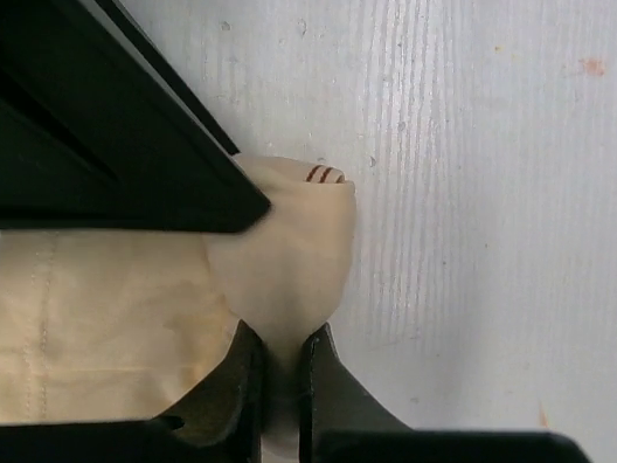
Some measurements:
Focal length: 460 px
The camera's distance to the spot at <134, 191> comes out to 11 centimetres.
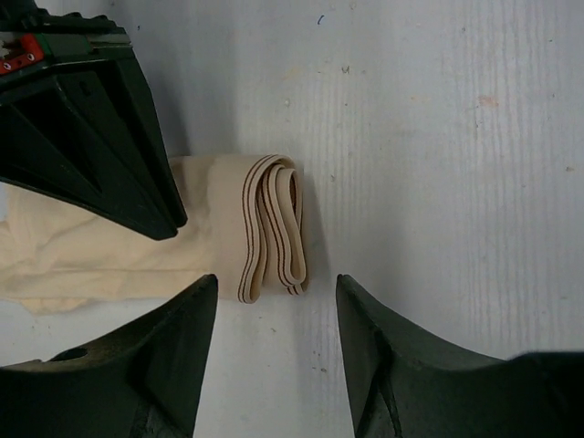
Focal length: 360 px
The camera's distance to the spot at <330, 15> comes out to 19 centimetres.
